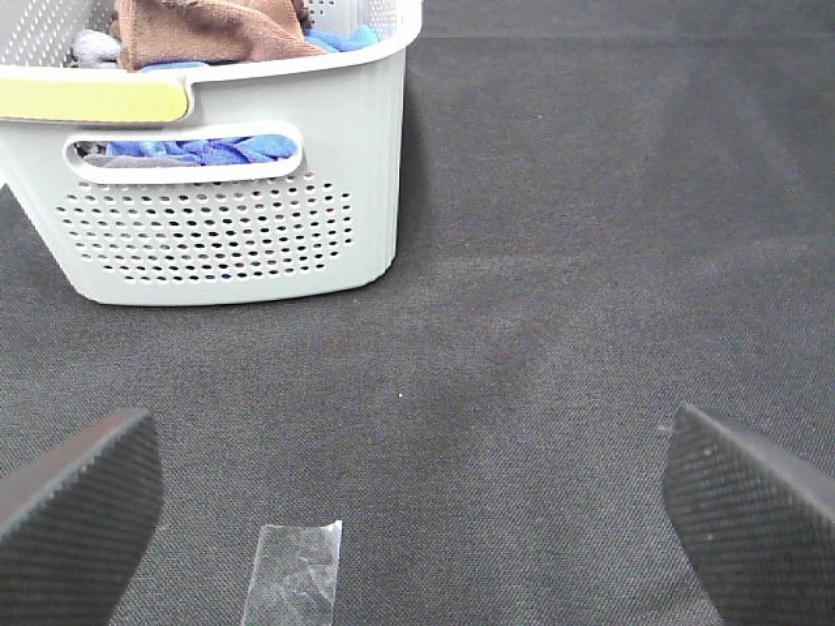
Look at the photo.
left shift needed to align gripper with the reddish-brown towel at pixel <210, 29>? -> Yes
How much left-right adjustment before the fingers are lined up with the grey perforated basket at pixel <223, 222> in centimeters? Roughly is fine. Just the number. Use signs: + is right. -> -11
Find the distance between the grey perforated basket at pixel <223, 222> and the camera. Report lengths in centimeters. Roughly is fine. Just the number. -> 38
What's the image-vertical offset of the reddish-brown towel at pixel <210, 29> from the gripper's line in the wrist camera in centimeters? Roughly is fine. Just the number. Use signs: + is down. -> -8
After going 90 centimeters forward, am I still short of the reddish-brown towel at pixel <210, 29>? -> No
